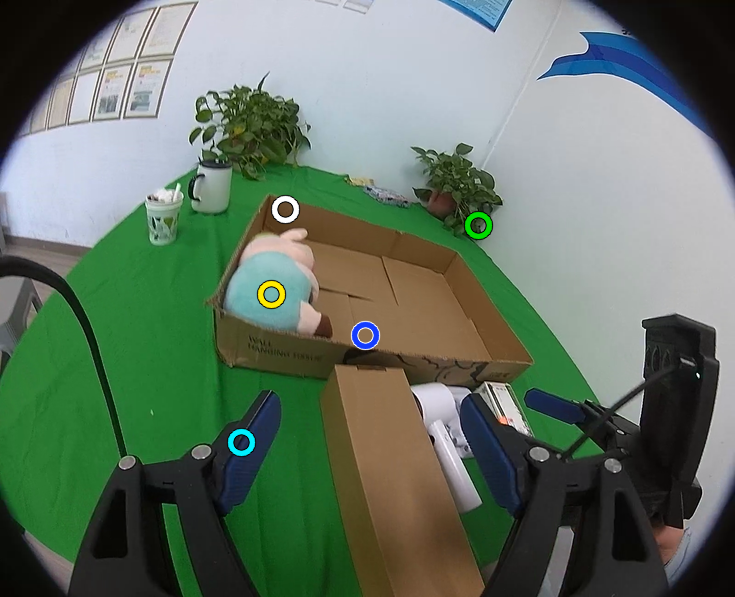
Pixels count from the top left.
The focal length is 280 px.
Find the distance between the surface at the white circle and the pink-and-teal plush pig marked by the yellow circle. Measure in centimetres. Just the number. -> 30.8
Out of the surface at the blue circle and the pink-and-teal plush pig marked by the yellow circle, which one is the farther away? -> surface at the blue circle
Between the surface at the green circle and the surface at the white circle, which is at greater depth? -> surface at the green circle
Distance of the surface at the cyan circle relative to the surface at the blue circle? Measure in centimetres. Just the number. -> 31.2
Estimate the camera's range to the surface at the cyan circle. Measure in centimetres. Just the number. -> 7.6
